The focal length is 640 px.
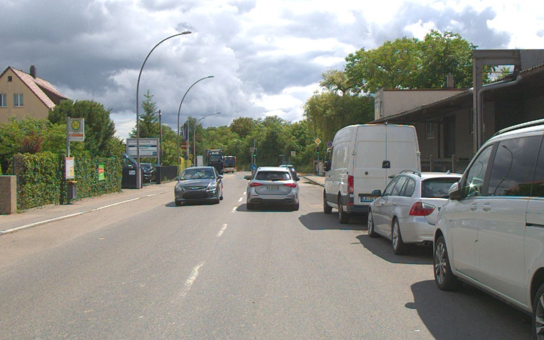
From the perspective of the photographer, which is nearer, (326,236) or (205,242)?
(205,242)

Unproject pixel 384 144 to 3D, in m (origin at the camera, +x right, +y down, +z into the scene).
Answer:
(2.85, -0.62, 16.24)

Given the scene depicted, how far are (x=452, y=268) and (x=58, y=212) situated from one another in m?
17.7

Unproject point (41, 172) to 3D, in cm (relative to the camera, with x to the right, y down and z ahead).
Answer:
(-861, 10, 2398)

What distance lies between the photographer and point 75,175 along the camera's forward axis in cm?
2808

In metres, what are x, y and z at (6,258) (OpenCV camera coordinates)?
(-4.51, 1.43, 10.94)

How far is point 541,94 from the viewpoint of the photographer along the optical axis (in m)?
29.7

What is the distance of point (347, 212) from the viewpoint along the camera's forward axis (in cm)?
1708

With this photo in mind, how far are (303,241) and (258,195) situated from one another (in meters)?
8.04

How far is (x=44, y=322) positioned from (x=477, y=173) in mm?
4899

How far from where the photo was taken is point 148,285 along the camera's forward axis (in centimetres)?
810

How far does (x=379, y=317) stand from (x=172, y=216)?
1320cm

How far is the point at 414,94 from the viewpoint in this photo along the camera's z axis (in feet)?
205

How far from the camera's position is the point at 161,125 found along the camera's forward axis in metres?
63.6

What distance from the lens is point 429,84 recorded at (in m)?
69.1

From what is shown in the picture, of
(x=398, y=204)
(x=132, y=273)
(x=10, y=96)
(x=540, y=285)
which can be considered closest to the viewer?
(x=540, y=285)

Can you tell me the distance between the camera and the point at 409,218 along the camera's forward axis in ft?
35.4

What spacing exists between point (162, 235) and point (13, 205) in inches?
388

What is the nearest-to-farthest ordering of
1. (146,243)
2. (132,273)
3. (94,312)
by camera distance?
(94,312) → (132,273) → (146,243)

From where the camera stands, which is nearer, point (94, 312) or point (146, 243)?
point (94, 312)

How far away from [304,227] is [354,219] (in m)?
2.80

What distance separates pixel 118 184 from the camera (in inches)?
1442

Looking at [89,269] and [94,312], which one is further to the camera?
[89,269]
